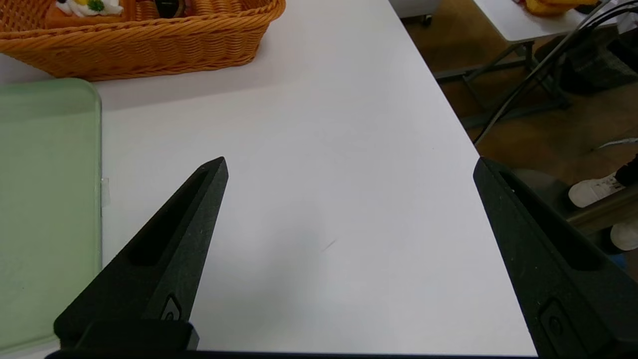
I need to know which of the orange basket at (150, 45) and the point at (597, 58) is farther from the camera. the point at (597, 58)
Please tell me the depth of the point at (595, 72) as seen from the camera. 1424 mm
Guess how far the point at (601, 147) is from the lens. 1482 mm
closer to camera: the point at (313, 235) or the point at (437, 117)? the point at (313, 235)
